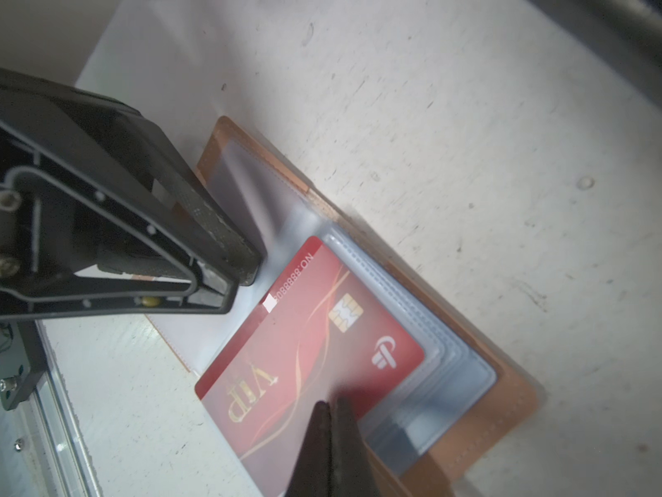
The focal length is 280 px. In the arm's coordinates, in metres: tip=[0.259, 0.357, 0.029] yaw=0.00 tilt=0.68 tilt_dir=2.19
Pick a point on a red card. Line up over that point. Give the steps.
Red card: at (320, 344)
Spot straight below the gripper: (339, 400)
Offset right in the picture ≈ -0.004 m
Offset up in the picture ≈ 0.021 m
Picture right, in the arm's axes = (cos(yaw), sin(yaw)) = (cos(0.00), sin(0.00)) = (1.000, 0.000)
Picture up, in the arm's axes = (-sin(yaw), cos(yaw)) = (0.000, 1.000)
Move = offset right × picture right + offset up × picture up = -0.004 × (1.000, 0.000) + 0.021 × (0.000, 1.000) = (-0.004, 0.021) m
Target = tip + move = (0.259, 0.357) + (-0.004, 0.021) = (0.255, 0.378) m
Distance to move = √((-0.004)² + 0.021²) = 0.021 m
Lined up to begin with (within 0.02 m)? 0.021 ≥ 0.02, so no
